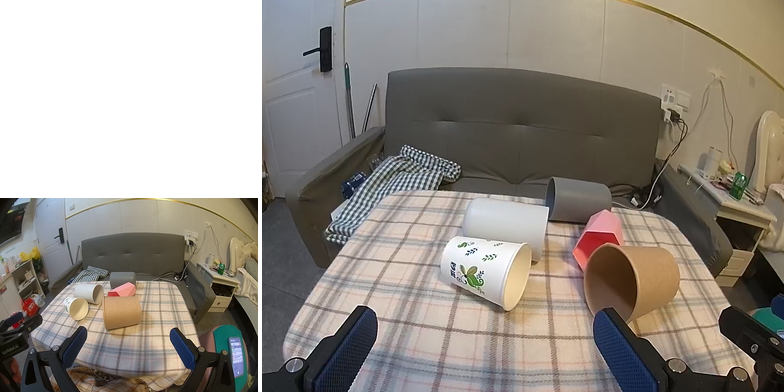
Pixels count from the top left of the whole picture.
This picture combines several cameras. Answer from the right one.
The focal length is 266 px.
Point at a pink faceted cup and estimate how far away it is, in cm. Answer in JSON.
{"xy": [600, 235], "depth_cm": 29.7}
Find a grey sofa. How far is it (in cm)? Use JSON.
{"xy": [519, 127], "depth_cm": 94.2}
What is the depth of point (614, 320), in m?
0.091
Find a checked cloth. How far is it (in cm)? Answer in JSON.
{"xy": [404, 179], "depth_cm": 85.9}
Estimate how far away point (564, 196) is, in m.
0.388
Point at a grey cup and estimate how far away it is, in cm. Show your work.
Pixel: (578, 199)
Opposite edges: (575, 223), (581, 180)
Span in the image = √((581 - 575)² + (223 - 180)²) = 43 px
Physical span ≈ 6.9 cm
Distance from the camera = focal length · physical span / span in the image = 266 · 6.9 / 43 = 42.7 cm
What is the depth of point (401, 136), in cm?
102.1
